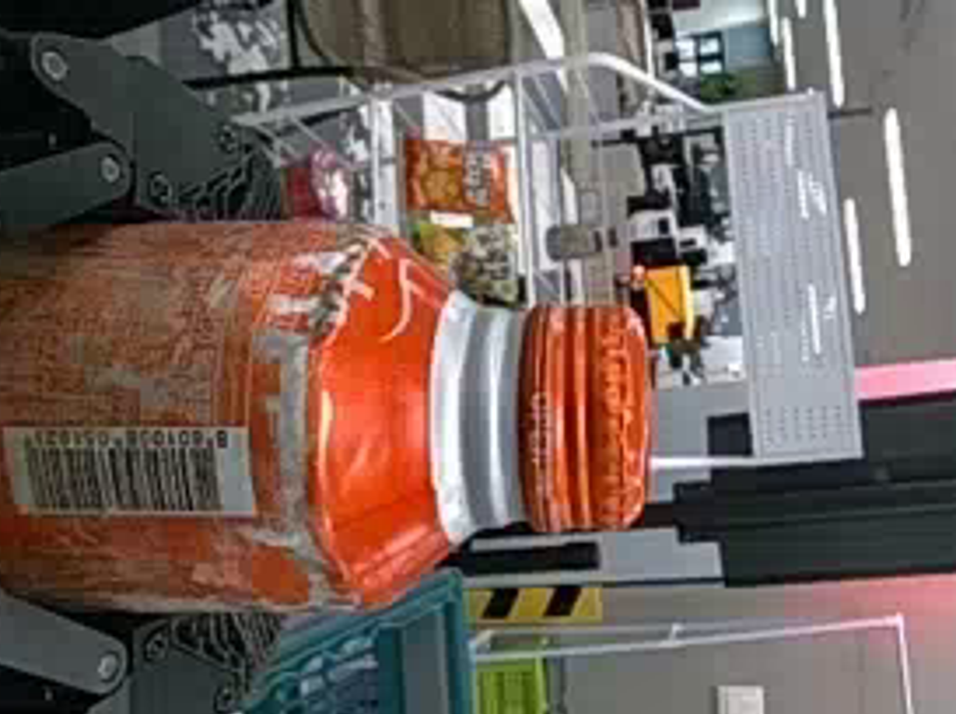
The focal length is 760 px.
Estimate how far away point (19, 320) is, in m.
0.116
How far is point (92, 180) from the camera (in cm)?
11.7
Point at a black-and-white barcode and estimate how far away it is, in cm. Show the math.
Pixel: (85, 470)
Edges: (129, 428), (129, 512)
Apparent span = 512 - 428 = 84 px
Actual span ≈ 1.3 cm
Distance from the camera = focal length * actual span / apparent span = 760 * 1.3 / 84 = 11.8 cm
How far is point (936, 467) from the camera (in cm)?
133.2
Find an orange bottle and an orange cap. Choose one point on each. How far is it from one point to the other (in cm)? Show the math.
Orange bottle: pixel (250, 418), depth ≈ 10.9 cm
Orange cap: pixel (586, 390), depth ≈ 12.6 cm
Offset across the image ≈ 4.9 cm
Depth offset = 12.6 - 10.9 = 1.7 cm
Straight-line distance = sqrt(offset across the image^2 + depth offset^2) = sqrt(4.9^2 + 1.7^2) = 5.2 cm
